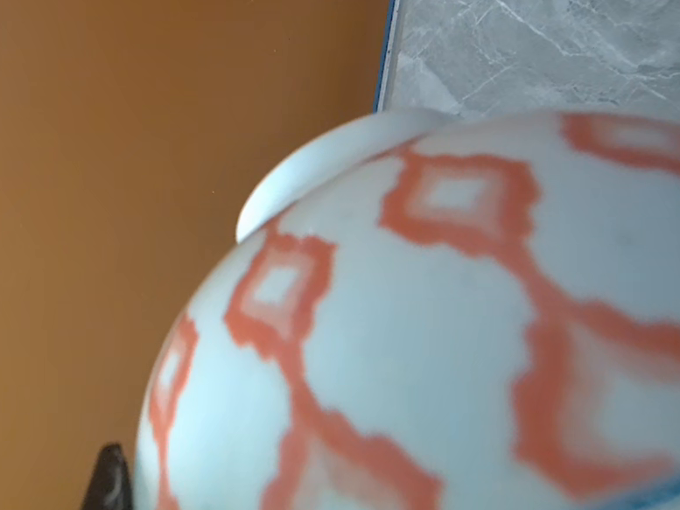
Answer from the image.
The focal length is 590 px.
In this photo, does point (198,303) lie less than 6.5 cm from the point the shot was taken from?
no

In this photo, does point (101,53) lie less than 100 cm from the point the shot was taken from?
yes

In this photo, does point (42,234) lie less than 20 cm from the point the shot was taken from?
no

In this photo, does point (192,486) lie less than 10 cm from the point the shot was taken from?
yes

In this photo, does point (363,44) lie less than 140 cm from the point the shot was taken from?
yes

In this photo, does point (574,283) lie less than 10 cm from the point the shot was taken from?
yes

